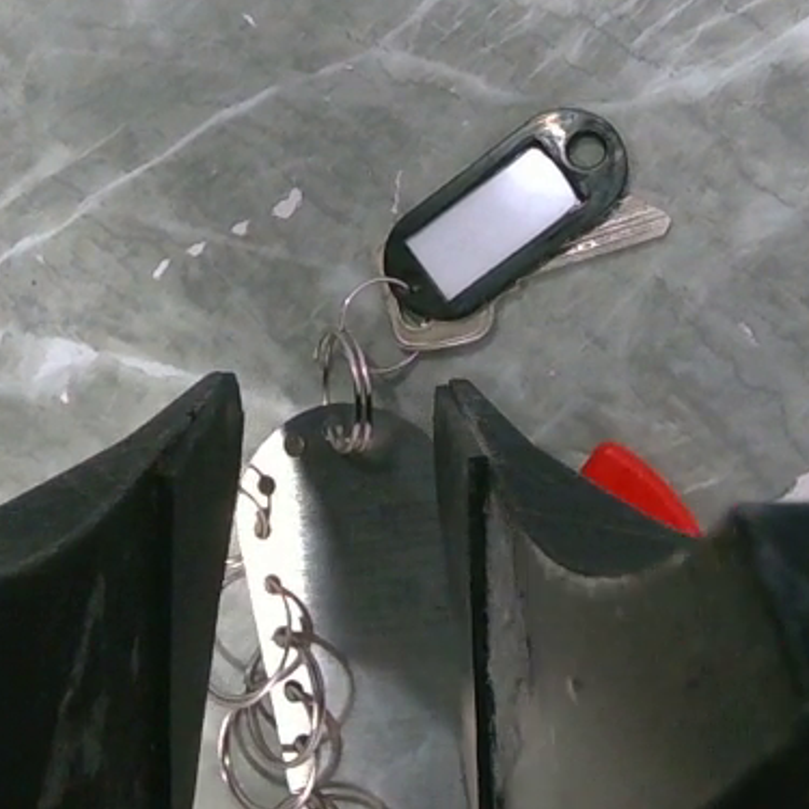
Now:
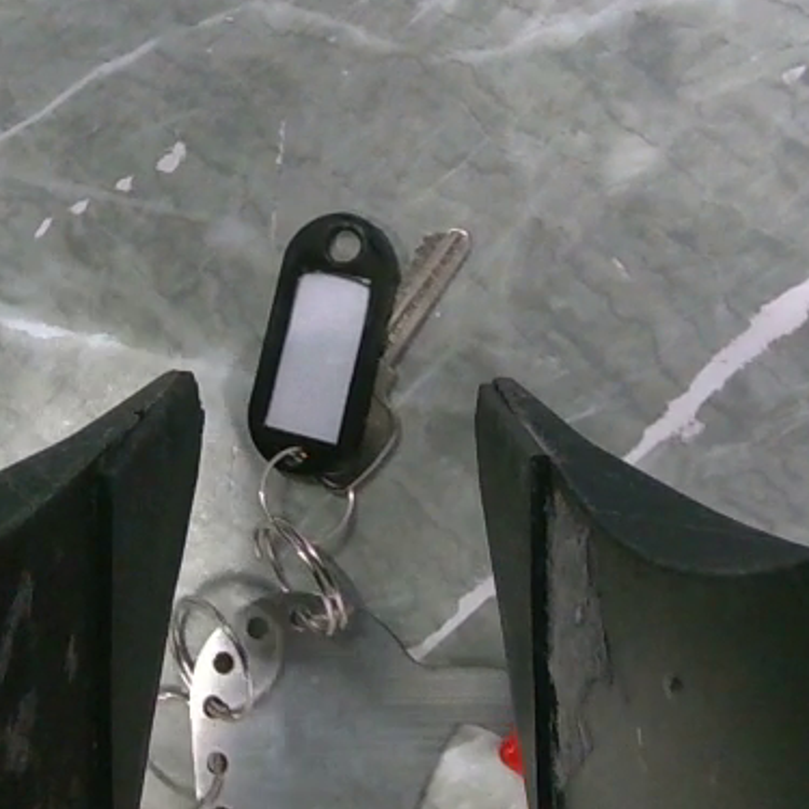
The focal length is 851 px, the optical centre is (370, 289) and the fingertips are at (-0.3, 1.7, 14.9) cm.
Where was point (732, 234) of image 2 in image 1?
out of view
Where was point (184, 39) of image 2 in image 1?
[303, 87]
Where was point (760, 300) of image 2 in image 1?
out of view
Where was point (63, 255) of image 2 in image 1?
[179, 296]
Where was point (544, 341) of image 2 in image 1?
[664, 406]
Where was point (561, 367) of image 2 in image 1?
[682, 434]
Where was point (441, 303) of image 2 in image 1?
[556, 361]
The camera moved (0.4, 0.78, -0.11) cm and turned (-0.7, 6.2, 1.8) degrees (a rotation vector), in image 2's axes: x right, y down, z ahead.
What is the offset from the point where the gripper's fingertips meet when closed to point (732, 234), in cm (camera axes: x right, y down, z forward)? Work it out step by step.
In image 1: out of view, so can't triangulate
Estimated depth ≈ 14.7 cm
Right of the camera = (x − centre x) × depth ÷ focal length = (732 − 370) × 14.7 ÷ 851 = 6.3 cm
Down from the camera = (y − centre y) × depth ÷ focal length = (234 − 289) × 14.7 ÷ 851 = -1.0 cm
Offset = (right, down, depth) − fingertips = (6.3, -1.0, 14.7) − (-0.3, 1.7, 14.9) = (6.6, -2.7, -0.2) cm
If I closed now, would that point be between the fingertips? no
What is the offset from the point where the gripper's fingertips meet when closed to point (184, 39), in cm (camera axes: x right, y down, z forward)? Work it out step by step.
In image 1: (303, 87)
Lens distortion: small
Corrected for the turn = (303, 87) rotated by (0.7, -6.2, -1.8) degrees = (202, 77)
Parallax in y = 77 − 39 = 38 px
Pixels from centre = 77 − 289 = -212 px
Depth = (focal length × move down − pixels from centre × move ahead) ÷ parallax = (851 × 0.78 − (-212) × (-0.11)) ÷ 38 = (663.78 − 23.32) ÷ 38 = 640.46 ÷ 38 = 16.9 cm
Right of the camera = (x − centre x) × depth ÷ focal length = (184 − 370) × 16.9 ÷ 851 = -3.7 cm
Down from the camera = (y − centre y) × depth ÷ focal length = (39 − 289) × 16.9 ÷ 851 = -5.0 cm
Offset = (right, down, depth) − fingertips = (-3.7, -5.0, 16.9) − (-0.3, 1.7, 14.9) = (-3.4, -6.7, 2.0) cm
If I closed now, would that point be between the fingertips? no
